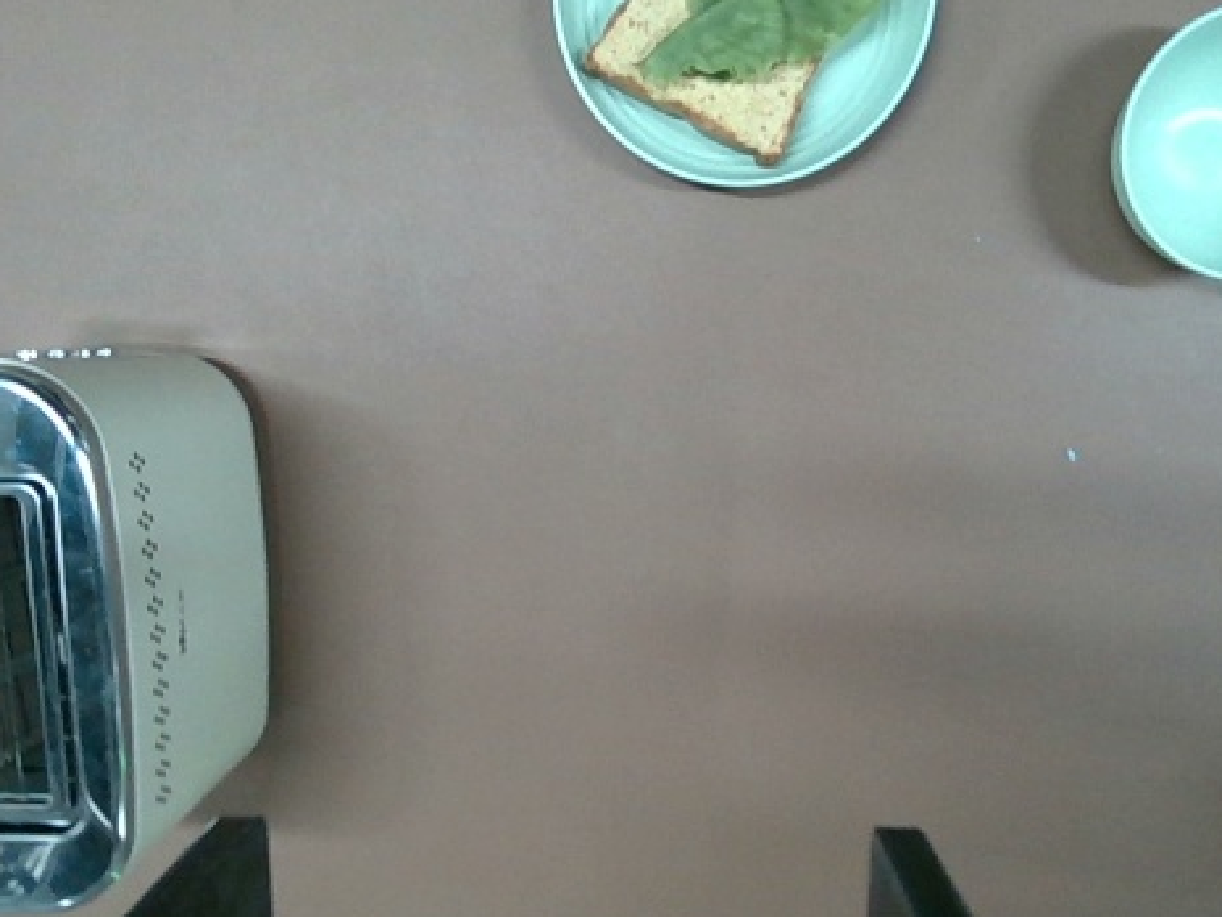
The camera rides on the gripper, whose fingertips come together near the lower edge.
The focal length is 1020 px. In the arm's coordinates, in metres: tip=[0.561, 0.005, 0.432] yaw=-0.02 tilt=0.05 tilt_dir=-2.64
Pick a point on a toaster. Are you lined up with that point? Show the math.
Toaster: pixel (35, 615)
Spot straight below the gripper: (651, 517)
Gap right in the image ~ -0.262 m
Gap up in the image ~ -0.016 m
Image right, in the arm's axes = (cos(yaw), sin(yaw)) = (cos(-0.02), sin(-0.02)) = (1.000, -0.020)
Image up, in the arm's axes = (-sin(yaw), cos(yaw)) = (0.020, 1.000)
Move = gap right * image right + gap up * image up = -0.262 * (1.000, -0.020) + (-0.016) * (0.020, 1.000) = (-0.262, -0.011) m
New position = tip + move = (0.561, 0.005) + (-0.262, -0.011) = (0.299, -0.006) m
Length of the move = sqrt((-0.262)**2 + (-0.011)**2) = 0.262 m
Lined up (within 0.02 m)? 0.262 >= 0.02, so no
